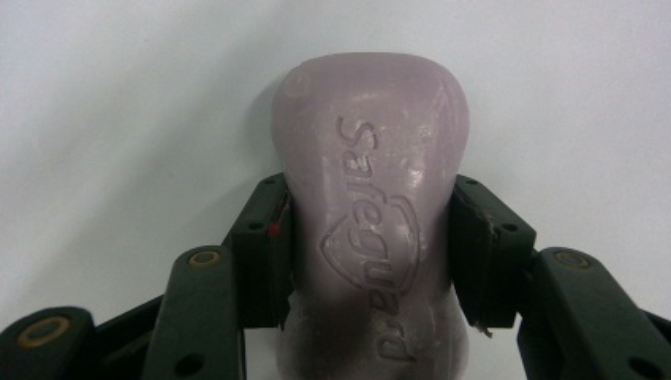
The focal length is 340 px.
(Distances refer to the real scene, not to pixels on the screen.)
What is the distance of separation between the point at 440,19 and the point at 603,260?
0.095 metres

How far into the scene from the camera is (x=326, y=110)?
3.00 inches

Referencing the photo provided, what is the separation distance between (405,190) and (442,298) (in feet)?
0.087

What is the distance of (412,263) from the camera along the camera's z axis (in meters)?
0.076

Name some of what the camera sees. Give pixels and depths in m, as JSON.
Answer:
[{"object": "pale purple soap bar", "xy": [369, 214], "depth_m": 0.077}]

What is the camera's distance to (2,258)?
113mm

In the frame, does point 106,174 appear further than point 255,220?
Yes

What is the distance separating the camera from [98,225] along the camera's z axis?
112 mm

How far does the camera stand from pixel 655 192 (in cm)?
11.1

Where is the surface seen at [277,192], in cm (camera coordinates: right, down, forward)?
(-1.5, 0.1, 8.8)

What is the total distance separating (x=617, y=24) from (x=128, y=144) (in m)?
0.162

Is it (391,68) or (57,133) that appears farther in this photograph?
(57,133)

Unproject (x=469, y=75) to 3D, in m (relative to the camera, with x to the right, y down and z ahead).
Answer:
(0.043, -0.037, 0.110)

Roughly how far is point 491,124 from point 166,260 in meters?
0.115

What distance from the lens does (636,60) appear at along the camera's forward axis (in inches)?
4.31

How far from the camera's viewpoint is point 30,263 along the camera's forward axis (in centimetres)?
11.3

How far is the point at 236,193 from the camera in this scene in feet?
0.366
